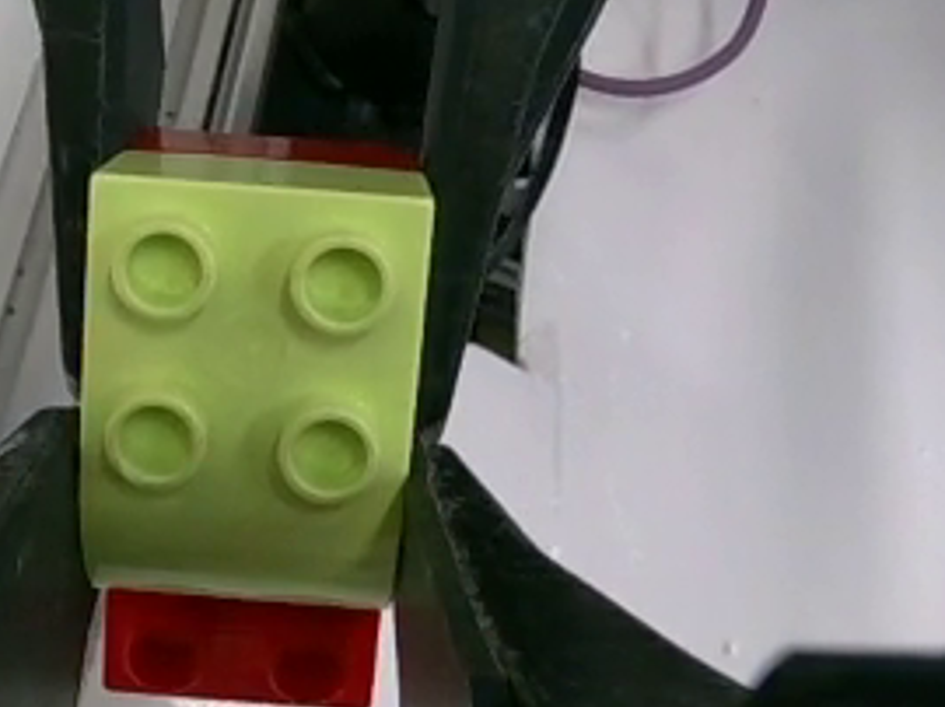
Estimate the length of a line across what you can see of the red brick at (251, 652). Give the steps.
Real size ≈ 3.0 cm
Edges: (106, 641), (375, 662)
Size in the image = √((375 - 106)² + (662 - 641)²) = 270 px
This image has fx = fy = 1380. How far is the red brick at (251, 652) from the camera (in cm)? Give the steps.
Depth = focal length · real size / size in the image = 1380 · 3.0 / 270 = 15.3 cm
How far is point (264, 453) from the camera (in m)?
0.130
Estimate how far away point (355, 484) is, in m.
0.128
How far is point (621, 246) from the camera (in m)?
0.550
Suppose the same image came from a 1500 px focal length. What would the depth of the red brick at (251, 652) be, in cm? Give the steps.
Depth = focal length · real size / size in the image = 1500 · 3.0 / 270 = 16.7 cm
